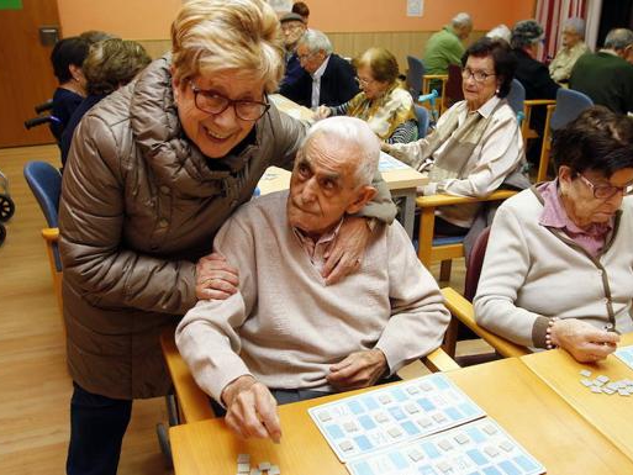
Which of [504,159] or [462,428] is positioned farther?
[504,159]

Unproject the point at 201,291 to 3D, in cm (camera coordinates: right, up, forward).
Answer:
(-25, -12, 133)

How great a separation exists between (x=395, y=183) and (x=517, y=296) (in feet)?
2.97

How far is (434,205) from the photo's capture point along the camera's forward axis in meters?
2.62

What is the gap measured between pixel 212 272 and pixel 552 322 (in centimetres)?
83

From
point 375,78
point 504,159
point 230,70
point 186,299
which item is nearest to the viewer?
point 230,70

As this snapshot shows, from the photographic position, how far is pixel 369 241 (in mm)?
1489

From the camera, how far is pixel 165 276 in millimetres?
1336

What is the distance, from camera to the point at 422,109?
3.57 metres

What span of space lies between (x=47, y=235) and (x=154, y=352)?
98 cm

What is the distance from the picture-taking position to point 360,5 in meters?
7.79

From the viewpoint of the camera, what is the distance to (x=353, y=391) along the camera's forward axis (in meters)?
1.24

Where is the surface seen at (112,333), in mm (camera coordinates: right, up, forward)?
(-499, -236, 1494)

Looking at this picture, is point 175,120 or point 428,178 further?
point 428,178

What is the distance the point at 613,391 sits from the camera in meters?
1.24

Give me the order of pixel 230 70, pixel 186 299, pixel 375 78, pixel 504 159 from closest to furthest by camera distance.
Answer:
pixel 230 70 < pixel 186 299 < pixel 504 159 < pixel 375 78

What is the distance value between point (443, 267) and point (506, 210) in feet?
5.62

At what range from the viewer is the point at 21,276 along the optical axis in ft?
11.7

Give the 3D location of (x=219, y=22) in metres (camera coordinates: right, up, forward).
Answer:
(-0.18, 0.39, 1.10)

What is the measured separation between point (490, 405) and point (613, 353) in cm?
38

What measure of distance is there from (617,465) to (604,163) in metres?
0.82

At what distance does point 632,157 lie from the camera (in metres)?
1.55

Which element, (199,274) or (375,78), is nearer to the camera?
(199,274)
